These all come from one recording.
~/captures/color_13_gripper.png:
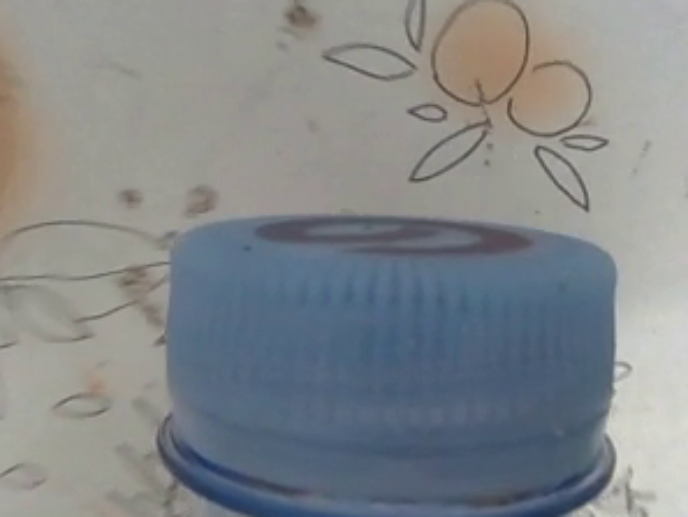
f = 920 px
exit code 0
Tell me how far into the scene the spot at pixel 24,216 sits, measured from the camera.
4.6 inches
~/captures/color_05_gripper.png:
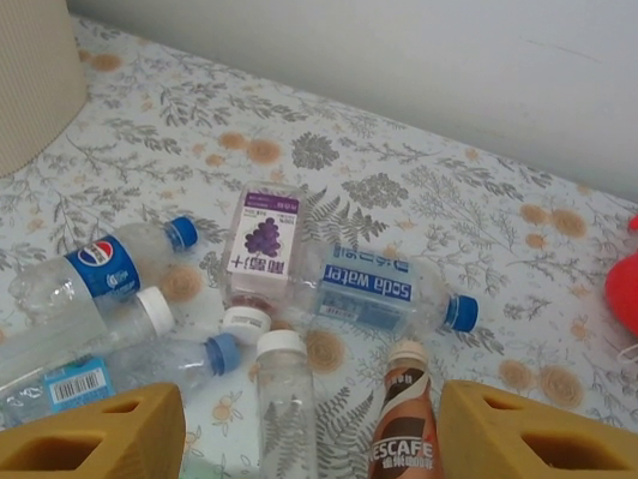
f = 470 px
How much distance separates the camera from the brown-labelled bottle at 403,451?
12.8 inches
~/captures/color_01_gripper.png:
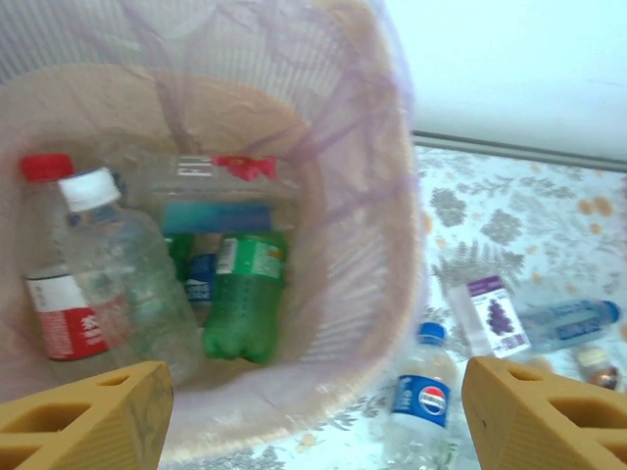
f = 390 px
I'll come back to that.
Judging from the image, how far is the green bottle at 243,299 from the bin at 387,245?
6.9 inches
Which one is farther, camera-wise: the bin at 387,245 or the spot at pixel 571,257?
the spot at pixel 571,257
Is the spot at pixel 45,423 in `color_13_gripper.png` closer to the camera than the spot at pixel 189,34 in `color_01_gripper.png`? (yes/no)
yes
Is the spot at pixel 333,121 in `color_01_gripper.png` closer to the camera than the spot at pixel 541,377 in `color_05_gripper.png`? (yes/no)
yes
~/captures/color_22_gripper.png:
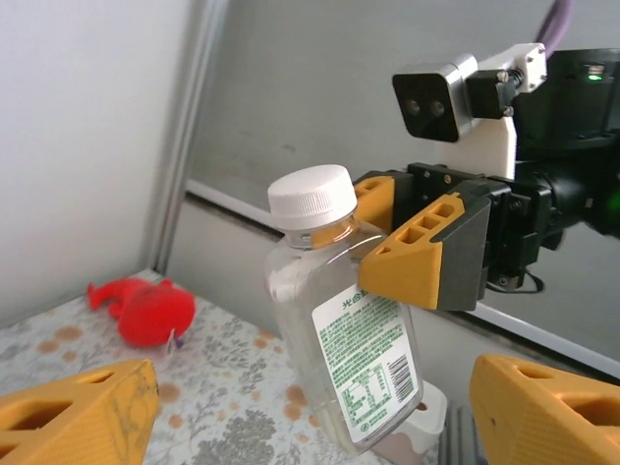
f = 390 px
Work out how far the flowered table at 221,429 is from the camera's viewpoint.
22.1 inches
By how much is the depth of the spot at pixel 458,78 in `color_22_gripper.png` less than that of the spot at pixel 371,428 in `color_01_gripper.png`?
8.9 inches
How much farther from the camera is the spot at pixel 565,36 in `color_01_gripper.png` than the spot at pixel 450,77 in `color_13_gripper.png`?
14.1 inches
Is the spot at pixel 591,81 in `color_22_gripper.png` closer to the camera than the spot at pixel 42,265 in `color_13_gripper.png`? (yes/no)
no
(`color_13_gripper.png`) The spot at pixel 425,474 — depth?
2.4 inches
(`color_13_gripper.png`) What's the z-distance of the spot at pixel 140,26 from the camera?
4.3 inches
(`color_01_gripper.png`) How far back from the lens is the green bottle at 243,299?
12.4 inches
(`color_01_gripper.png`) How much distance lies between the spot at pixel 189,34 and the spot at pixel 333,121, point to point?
4.4 inches
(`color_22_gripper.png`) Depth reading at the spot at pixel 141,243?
36.7 inches
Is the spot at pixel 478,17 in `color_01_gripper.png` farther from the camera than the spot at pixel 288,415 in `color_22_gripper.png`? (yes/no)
no
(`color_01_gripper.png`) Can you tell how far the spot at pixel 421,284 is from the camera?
6.0 inches
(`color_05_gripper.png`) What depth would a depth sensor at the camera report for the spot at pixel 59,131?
20.6 inches
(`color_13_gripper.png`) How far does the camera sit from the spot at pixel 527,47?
4.3 inches
